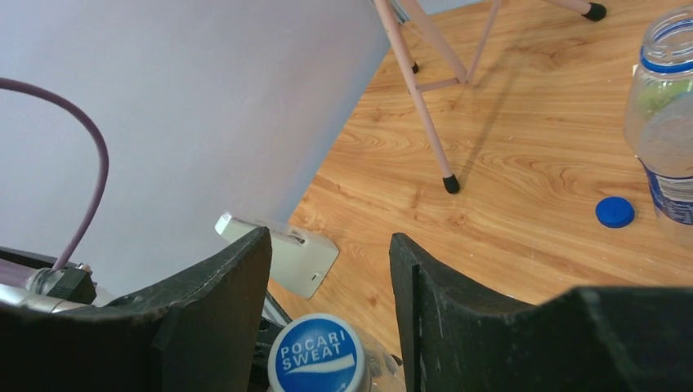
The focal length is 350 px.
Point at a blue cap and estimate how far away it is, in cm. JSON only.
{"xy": [614, 210], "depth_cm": 34.0}
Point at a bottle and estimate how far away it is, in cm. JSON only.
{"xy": [328, 358], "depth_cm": 10.0}
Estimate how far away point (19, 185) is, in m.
0.563
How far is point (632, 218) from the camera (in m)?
0.335
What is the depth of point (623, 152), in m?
0.372
